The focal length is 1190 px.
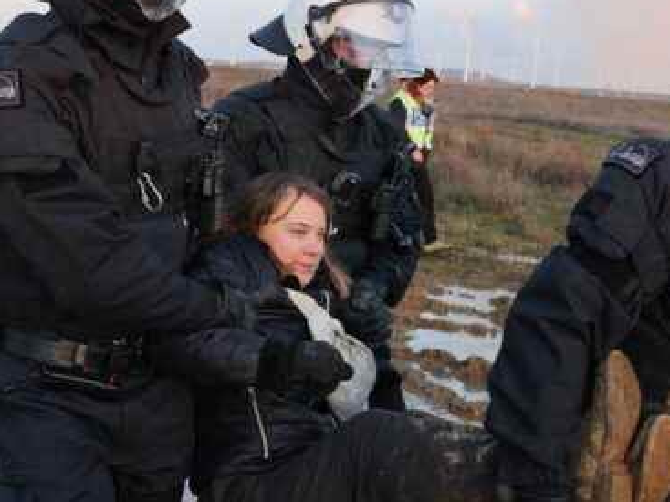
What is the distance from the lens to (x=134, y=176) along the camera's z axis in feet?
10.1

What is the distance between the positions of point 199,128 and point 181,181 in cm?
17

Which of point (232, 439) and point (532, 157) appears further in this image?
point (532, 157)

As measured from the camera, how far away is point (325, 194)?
4.00 metres

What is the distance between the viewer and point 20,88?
2.80m

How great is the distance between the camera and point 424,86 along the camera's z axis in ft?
35.2

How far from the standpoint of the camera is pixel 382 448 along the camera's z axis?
114 inches

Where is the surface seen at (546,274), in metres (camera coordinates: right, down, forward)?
(0.49, 0.06, 2.75)

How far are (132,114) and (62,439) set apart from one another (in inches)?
32.8

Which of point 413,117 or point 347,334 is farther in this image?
point 413,117

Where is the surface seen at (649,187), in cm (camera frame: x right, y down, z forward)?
(72, -15, 271)

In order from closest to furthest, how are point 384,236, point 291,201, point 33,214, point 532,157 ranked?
point 33,214 < point 291,201 < point 384,236 < point 532,157

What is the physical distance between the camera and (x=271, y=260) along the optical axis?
3.57 m

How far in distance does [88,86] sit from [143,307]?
0.58 m

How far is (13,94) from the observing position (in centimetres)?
278

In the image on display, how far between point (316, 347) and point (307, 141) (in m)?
1.60

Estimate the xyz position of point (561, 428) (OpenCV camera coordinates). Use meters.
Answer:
(0.52, 0.40, 2.69)

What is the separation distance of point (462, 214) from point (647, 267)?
1392 centimetres

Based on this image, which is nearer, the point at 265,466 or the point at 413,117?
the point at 265,466

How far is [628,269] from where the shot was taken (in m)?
2.68

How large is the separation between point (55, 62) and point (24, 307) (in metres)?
0.60

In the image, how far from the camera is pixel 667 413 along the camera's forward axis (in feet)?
9.01

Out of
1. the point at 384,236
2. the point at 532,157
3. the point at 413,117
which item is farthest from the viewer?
the point at 532,157
